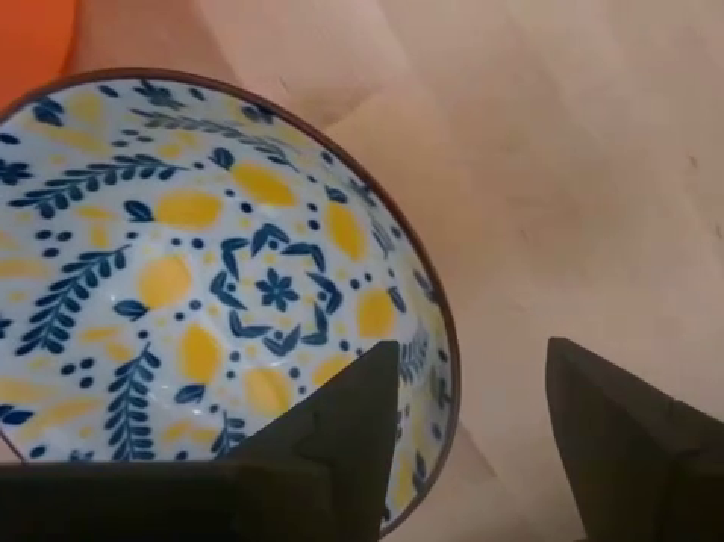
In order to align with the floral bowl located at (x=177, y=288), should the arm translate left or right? left
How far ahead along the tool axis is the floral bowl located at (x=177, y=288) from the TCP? about 0.035 m
